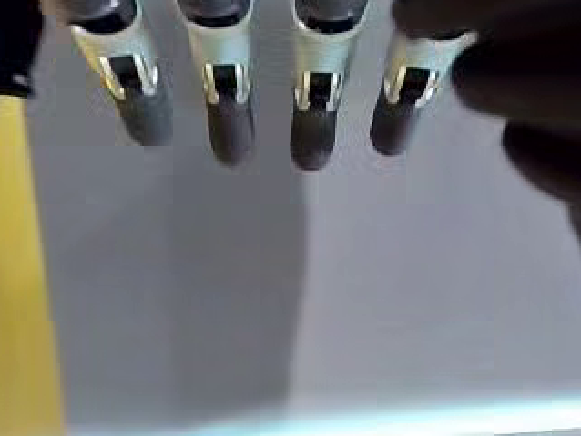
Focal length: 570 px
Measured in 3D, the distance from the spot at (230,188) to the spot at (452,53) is 0.648 metres.
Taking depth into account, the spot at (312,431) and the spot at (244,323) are 0.201 metres apart.
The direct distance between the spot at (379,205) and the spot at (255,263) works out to 0.188 metres.
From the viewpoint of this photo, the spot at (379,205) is 0.802 metres away.
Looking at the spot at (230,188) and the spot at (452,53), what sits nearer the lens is the spot at (452,53).
